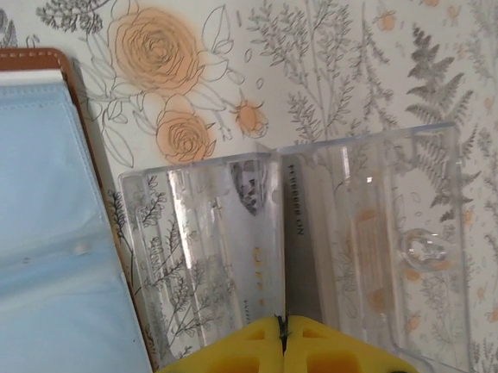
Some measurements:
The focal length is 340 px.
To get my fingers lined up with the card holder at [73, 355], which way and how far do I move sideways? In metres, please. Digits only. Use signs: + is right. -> -0.083
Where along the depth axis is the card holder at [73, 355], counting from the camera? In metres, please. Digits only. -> 0.134
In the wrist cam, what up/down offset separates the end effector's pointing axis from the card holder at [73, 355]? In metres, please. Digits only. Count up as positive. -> -0.039
